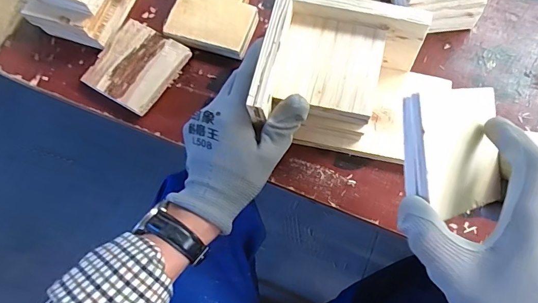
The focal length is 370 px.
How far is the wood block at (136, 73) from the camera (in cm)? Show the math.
Endpoints: (160, 33), (110, 99)
Physical size ~ 9.2 cm
Size in pixels = sqrt((160 - 110)**2 + (99 - 33)**2) = 83 px
Depth = focal length * physical size / size in pixels = 370 * 9.2 / 83 = 41.0 cm
